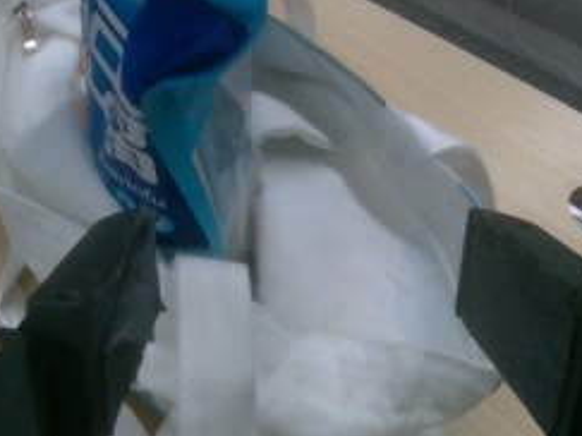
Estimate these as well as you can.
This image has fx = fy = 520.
the packet at (161, 63) distance from lens	13.6 cm
the spot at (549, 173) distance to camera	36.9 cm
viewer distance to the bag strap at (216, 374)	15.4 cm
